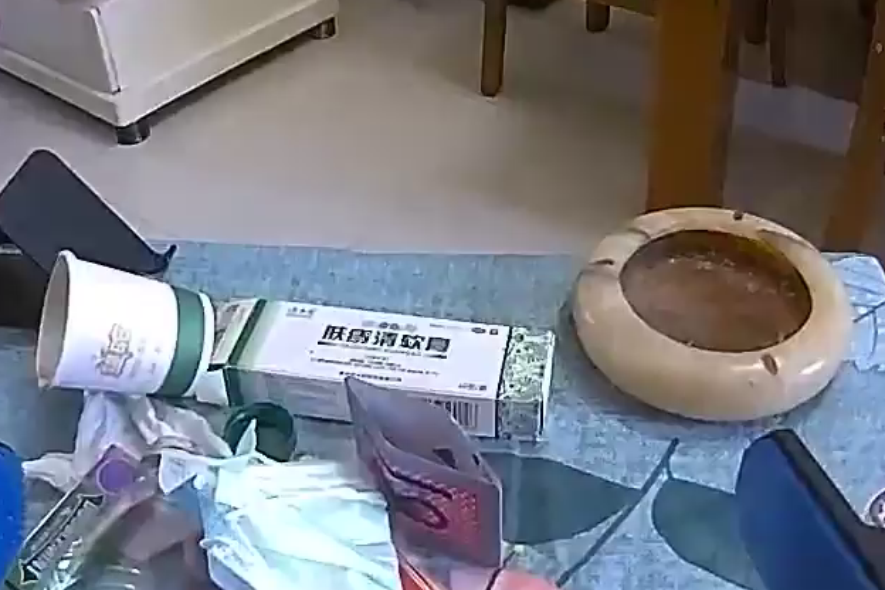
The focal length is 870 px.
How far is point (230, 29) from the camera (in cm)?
169.9
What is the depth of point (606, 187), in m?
1.323
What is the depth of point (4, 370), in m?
0.427
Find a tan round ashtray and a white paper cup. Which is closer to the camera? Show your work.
Tan round ashtray: at (709, 315), depth ≈ 40.5 cm
White paper cup: at (118, 334), depth ≈ 35.7 cm
Compare the depths: 35.7 < 40.5
Closer to the camera: white paper cup
